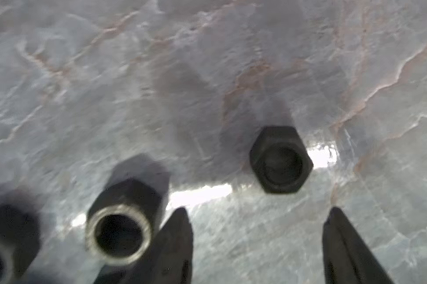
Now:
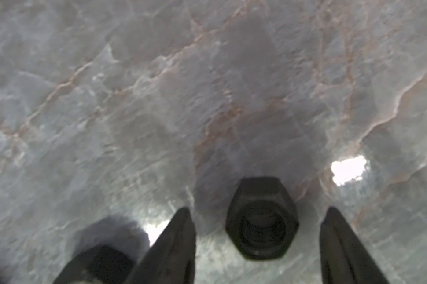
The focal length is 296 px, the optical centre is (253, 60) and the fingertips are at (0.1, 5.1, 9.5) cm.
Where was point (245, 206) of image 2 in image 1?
[270, 146]
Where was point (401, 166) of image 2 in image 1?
[397, 124]
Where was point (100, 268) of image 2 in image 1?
[136, 195]
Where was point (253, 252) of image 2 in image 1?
[273, 186]
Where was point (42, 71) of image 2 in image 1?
[90, 16]
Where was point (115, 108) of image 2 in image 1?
[156, 55]
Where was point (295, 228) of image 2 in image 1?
[309, 169]
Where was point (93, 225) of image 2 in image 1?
[126, 161]
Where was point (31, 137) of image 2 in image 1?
[73, 76]
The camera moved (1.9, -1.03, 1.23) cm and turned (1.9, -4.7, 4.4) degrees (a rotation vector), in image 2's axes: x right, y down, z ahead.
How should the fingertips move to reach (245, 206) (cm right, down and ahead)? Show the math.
Same point in image 1: (270, 146)
Lens distortion: small
Without the rotation = (270, 146) rotated by (-1.9, 4.7, -4.4) degrees = (302, 155)
Disparity in x = 302 - 245 = 57 px
Pixels from centre = 302 - 253 = 49 px
Depth = (focal length * move right - pixels from centre * move ahead) / disparity = (296 * 1.9 - 49 * 1.23) / 57 = (562.4 - 60.27) / 57 = 502.13 / 57 = 8.8 cm
Right of the camera: about -0.2 cm
Down from the camera: about 4.0 cm
Offset = (right, down, depth) - fingertips = (-0.2, 4.0, 8.8) - (0.1, 5.1, 9.5) = (-0.3, -1.1, -0.7) cm
Is that point where the fingertips would close? maybe
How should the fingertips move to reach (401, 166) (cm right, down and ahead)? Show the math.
Same point in image 1: (397, 124)
Lens distortion: small
Without the rotation = (397, 124) rotated by (-1.9, 4.7, -4.4) degrees = (435, 125)
Disparity in y = 125 - 166 = -41 px
Pixels from centre = 125 - 60 = 65 px
Depth = (focal length * move down - pixels from centre * move ahead) / disparity = (296 * (-1.03) - 65 * 1.23) / (-41) = (-304.88 - 79.95) / (-41) = -384.83 / (-41) = 9.4 cm
Right of the camera: about 4.7 cm
Down from the camera: about 3.1 cm
Offset = (right, down, depth) - fingertips = (4.7, 3.1, 9.4) - (0.1, 5.1, 9.5) = (4.6, -2.0, -0.1) cm
Is that point where the fingertips would close? no
